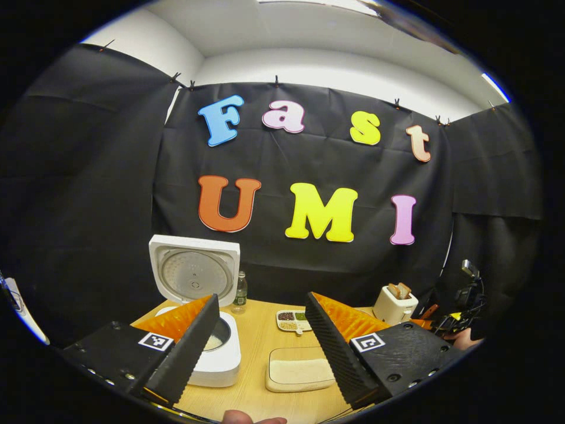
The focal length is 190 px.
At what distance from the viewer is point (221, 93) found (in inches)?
33.36

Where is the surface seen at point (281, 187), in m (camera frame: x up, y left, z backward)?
(0.127, 0.003, -0.858)

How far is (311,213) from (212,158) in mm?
575

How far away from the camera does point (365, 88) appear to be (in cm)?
86.1

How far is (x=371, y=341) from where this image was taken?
0.205ft

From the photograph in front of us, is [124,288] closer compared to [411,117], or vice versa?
[124,288]

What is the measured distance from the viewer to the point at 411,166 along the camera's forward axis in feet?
2.66

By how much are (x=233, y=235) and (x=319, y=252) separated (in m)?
0.41

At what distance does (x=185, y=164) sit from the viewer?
84.0 cm

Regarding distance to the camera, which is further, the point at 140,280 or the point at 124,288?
the point at 140,280

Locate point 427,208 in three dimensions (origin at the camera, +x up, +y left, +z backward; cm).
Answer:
(2.6, -77.0, -77.9)

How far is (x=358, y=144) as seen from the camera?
2.740ft

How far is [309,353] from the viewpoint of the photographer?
1.349 ft

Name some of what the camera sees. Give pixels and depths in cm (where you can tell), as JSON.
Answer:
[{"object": "bottle", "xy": [241, 292]}, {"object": "rice tray", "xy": [297, 374]}, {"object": "divided dish", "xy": [293, 320], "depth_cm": 59.7}]

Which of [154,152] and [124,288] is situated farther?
[154,152]

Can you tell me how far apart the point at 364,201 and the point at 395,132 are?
0.50m

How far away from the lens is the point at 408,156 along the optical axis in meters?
0.81

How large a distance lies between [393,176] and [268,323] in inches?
37.01
